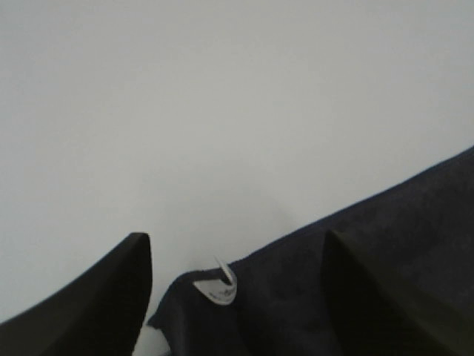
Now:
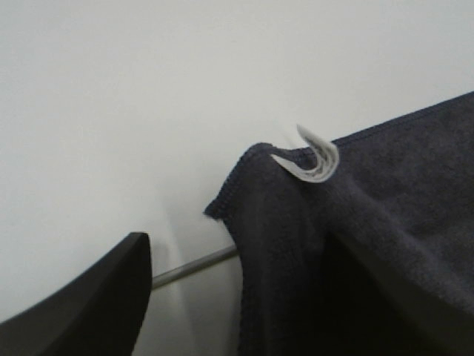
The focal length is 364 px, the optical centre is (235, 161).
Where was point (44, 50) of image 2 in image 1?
[26, 174]
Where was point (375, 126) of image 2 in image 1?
[285, 235]
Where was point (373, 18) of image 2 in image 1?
[291, 136]
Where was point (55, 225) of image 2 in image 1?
hidden
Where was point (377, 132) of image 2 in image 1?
[287, 241]
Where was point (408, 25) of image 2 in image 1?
[317, 141]
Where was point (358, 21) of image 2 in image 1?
[280, 138]
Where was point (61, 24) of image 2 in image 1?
[41, 147]
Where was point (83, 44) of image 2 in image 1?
[59, 167]
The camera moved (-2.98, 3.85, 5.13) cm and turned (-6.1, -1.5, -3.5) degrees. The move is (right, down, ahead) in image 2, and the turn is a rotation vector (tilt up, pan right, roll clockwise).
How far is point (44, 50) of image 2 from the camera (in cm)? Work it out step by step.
Match in image 1: (26, 174)
Lens distortion: small
Corrected for the turn = (26, 174) rotated by (6.1, 1.5, 3.5) degrees = (39, 123)
Shift in y = 123 - 50 = 73 px
Pixels from centre = 123 - 161 = -38 px
Depth = (focal length × move down - pixels from centre × move ahead) / shift = (364 × 3.85 - (-38) × 5.13) / 73 = (1401.4 - (-194.94)) / 73 = 1596.34 / 73 = 21.9 cm
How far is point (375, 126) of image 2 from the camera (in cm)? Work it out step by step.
Match in image 1: (285, 235)
Lens distortion: small
Corrected for the turn = (285, 235) rotated by (6.1, 1.5, 3.5) degrees = (290, 199)
Shift in x = 290 - 375 = -85 px
Pixels from centre = 290 - 235 = 55 px
Depth = (focal length × move right - pixels from centre × move ahead) / shift = (364 × (-2.98) - 55 × 5.13) / (-85) = (-1084.72 - 282.15) / (-85) = -1366.87 / (-85) = 16.1 cm
